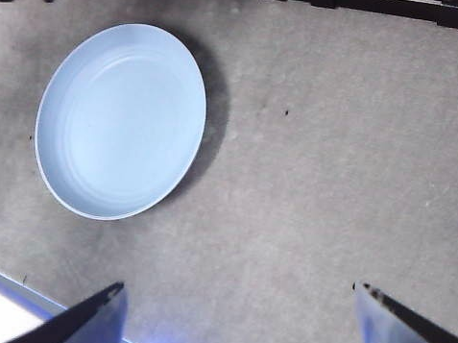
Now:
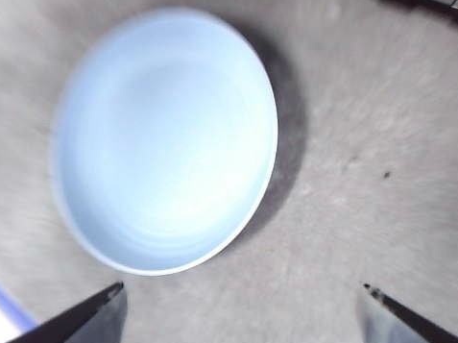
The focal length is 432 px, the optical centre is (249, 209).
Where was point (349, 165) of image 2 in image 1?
[260, 112]
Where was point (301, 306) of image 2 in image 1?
[243, 220]
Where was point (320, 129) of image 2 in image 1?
[237, 91]
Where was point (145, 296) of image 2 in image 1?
[123, 245]
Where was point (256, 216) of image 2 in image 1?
[201, 163]
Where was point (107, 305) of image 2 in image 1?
on the gripper
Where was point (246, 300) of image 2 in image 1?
[202, 226]
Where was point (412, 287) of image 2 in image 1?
[316, 184]
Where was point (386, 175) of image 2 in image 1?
[286, 113]
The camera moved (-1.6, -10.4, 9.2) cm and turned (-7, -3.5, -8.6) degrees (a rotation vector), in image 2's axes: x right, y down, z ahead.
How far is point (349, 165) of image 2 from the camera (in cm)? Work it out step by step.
Match in image 1: (260, 112)
Lens distortion: small
With the camera's turn undone = (260, 112) rotated by (7, 3.5, 8.6) degrees = (306, 59)
Shift in y = 59 - 165 = -106 px
Pixels from centre = 59 - 209 = -150 px
Depth = (focal length * move down - pixels from centre * move ahead) / shift = (432 * (-10.4) - (-150) * 9.2) / (-106) = (-4492.8 - (-1380)) / (-106) = -3112.8 / (-106) = 29.4 cm
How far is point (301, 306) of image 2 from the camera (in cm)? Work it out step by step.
Match in image 1: (243, 220)
Lens distortion: small
With the camera's turn undone = (243, 220) rotated by (7, 3.5, 8.6) degrees = (272, 168)
Shift in y = 168 - 306 = -138 px
Pixels from centre = 168 - 209 = -41 px
Depth = (focal length * move down - pixels from centre * move ahead) / shift = (432 * (-10.4) - (-41) * 9.2) / (-138) = (-4492.8 - (-377.2)) / (-138) = -4115.6 / (-138) = 29.8 cm
